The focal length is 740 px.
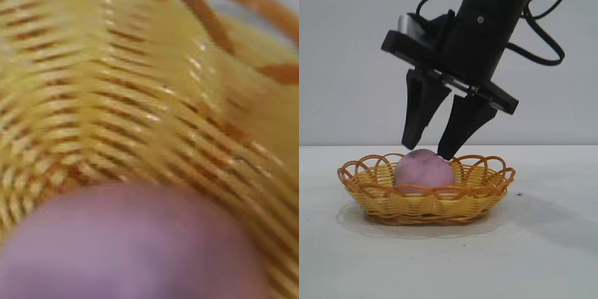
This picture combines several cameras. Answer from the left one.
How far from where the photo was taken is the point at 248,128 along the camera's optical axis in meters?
0.147

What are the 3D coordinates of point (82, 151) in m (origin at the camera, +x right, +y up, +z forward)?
(-0.015, 0.000, 0.167)

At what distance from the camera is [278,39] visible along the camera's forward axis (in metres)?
0.156

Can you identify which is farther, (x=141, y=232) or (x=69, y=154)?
(x=69, y=154)

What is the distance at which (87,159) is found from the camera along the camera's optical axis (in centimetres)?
16.6

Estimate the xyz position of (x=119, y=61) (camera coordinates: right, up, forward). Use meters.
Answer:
(-0.006, 0.018, 0.153)

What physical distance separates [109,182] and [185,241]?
0.036 metres

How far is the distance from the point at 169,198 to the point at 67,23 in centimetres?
4.1

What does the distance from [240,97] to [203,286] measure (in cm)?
3.7

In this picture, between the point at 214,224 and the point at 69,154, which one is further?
the point at 69,154

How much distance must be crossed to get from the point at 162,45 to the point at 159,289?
4.8 centimetres

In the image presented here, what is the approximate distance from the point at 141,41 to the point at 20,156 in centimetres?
4.2

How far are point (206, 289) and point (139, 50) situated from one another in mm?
49

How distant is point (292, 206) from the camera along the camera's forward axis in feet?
0.487

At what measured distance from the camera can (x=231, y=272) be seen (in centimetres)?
14.0

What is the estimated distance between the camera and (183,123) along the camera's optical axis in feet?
0.505

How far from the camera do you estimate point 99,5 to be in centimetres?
14.6

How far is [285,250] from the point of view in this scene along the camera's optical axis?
152 millimetres

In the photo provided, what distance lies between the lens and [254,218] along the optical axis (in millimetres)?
153

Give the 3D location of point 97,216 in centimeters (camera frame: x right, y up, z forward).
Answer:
(-1.0, -1.3, 13.8)
